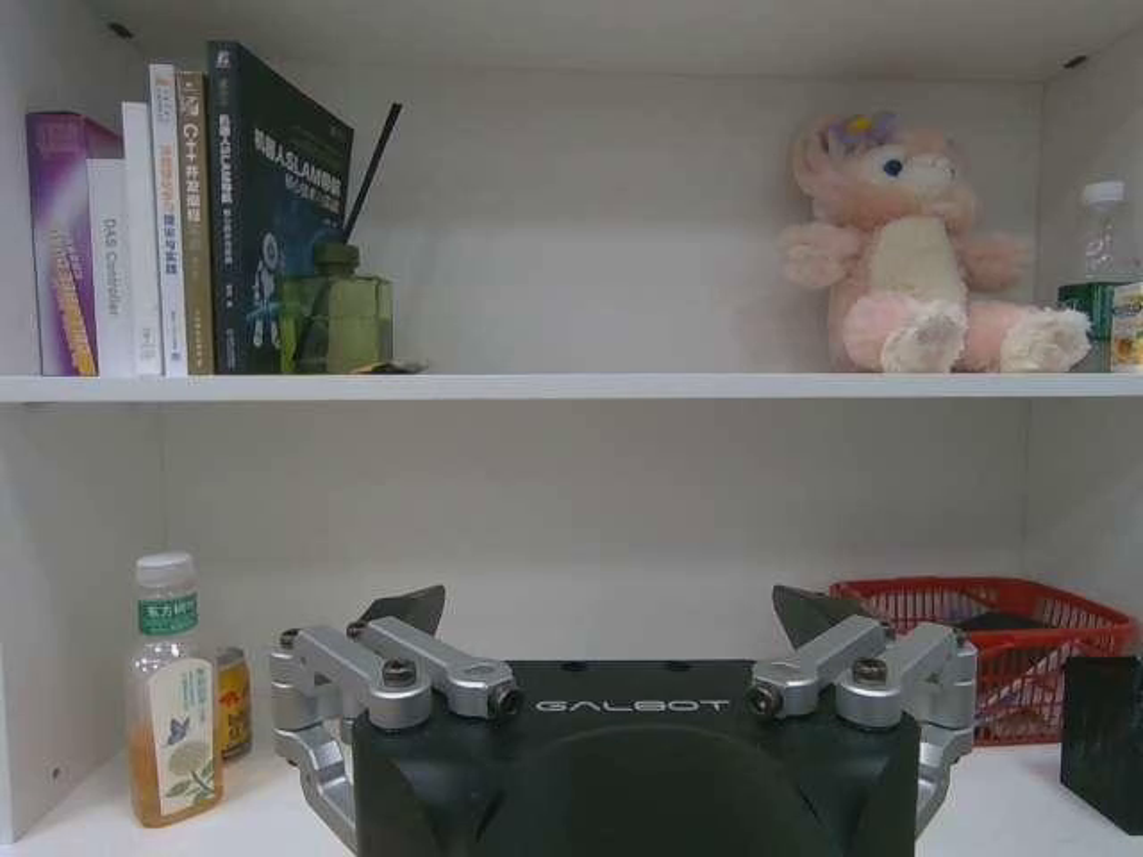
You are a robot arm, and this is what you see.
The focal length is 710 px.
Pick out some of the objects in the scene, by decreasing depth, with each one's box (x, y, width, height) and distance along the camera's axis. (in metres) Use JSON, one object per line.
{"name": "pink plush toy", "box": [780, 114, 309, 259], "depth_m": 0.667}
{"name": "clear water bottle", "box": [1082, 180, 56, 102], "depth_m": 0.651}
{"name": "plastic tea bottle", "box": [1059, 180, 80, 191], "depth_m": 0.649}
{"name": "red plastic basket", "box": [830, 578, 308, 167], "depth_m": 0.640}
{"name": "yellow can", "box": [216, 646, 36, 115], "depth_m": 0.635}
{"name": "green glass bottle", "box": [280, 243, 113, 130], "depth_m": 0.618}
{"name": "dark blue book", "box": [209, 41, 145, 332], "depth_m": 0.609}
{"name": "black box", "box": [1061, 657, 82, 179], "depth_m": 0.548}
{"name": "white book", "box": [88, 159, 48, 218], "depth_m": 0.546}
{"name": "white book", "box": [123, 102, 40, 275], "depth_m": 0.546}
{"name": "brown book", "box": [177, 71, 37, 304], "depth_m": 0.543}
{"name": "purple box", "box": [27, 112, 96, 263], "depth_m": 0.542}
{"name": "plastic tea bottle", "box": [127, 553, 94, 274], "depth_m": 0.537}
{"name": "white book", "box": [150, 64, 38, 313], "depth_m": 0.536}

